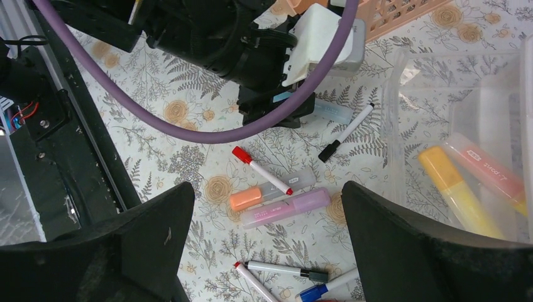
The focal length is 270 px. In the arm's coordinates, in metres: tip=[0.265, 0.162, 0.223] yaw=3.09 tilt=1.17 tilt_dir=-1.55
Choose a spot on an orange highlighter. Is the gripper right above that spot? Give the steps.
Orange highlighter: at (474, 218)
Spot straight below the gripper: (300, 214)
Error right in the image: about 0.161 m
Error up in the image: about -0.013 m
Image right, in the arm's axes = (cos(yaw), sin(yaw)) = (cos(3.09), sin(3.09)) = (-0.999, 0.052)
Image up, in the arm's axes = (-sin(yaw), cos(yaw)) = (-0.052, -0.999)
Move = error right * image right + error up * image up = 0.161 * (-0.999, 0.052) + (-0.013) * (-0.052, -0.999) = (-0.160, 0.021) m
New position = tip + move = (0.265, 0.162) + (-0.160, 0.021) = (0.105, 0.183) m
Length of the move = sqrt((-0.160)^2 + 0.021^2) = 0.161 m
Lined up (within 0.02 m)? 0.161 >= 0.02, so no
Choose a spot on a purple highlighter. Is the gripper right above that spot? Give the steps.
Purple highlighter: at (313, 199)
Spot straight below the gripper: (300, 214)
Error right in the image: about 0.018 m
Error up in the image: about 0.017 m
Image right, in the arm's axes = (cos(yaw), sin(yaw)) = (cos(3.09), sin(3.09)) = (-0.999, 0.052)
Image up, in the arm's axes = (-sin(yaw), cos(yaw)) = (-0.052, -0.999)
Move = error right * image right + error up * image up = 0.018 * (-0.999, 0.052) + 0.017 * (-0.052, -0.999) = (-0.019, -0.016) m
New position = tip + move = (0.265, 0.162) + (-0.019, -0.016) = (0.246, 0.146) m
Length of the move = sqrt((-0.019)^2 + (-0.016)^2) = 0.025 m
Lined up (within 0.02 m)? 0.025 >= 0.02, so no
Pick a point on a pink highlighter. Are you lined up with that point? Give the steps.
Pink highlighter: at (496, 177)
Spot straight below the gripper: (300, 214)
Error right in the image: about 0.184 m
Error up in the image: about 0.023 m
Image right, in the arm's axes = (cos(yaw), sin(yaw)) = (cos(3.09), sin(3.09)) = (-0.999, 0.052)
Image up, in the arm's axes = (-sin(yaw), cos(yaw)) = (-0.052, -0.999)
Move = error right * image right + error up * image up = 0.184 * (-0.999, 0.052) + 0.023 * (-0.052, -0.999) = (-0.185, -0.013) m
New position = tip + move = (0.265, 0.162) + (-0.185, -0.013) = (0.080, 0.149) m
Length of the move = sqrt((-0.185)^2 + (-0.013)^2) = 0.185 m
Lined up (within 0.02 m)? 0.185 >= 0.02, so no
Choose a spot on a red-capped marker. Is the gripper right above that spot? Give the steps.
Red-capped marker: at (239, 152)
Spot straight below the gripper: (300, 214)
Error right in the image: about -0.081 m
Error up in the image: about 0.086 m
Image right, in the arm's axes = (cos(yaw), sin(yaw)) = (cos(3.09), sin(3.09)) = (-0.999, 0.052)
Image up, in the arm's axes = (-sin(yaw), cos(yaw)) = (-0.052, -0.999)
Move = error right * image right + error up * image up = -0.081 * (-0.999, 0.052) + 0.086 * (-0.052, -0.999) = (0.076, -0.090) m
New position = tip + move = (0.265, 0.162) + (0.076, -0.090) = (0.341, 0.072) m
Length of the move = sqrt(0.076^2 + (-0.090)^2) = 0.118 m
Lined up (within 0.02 m)? 0.118 >= 0.02, so no
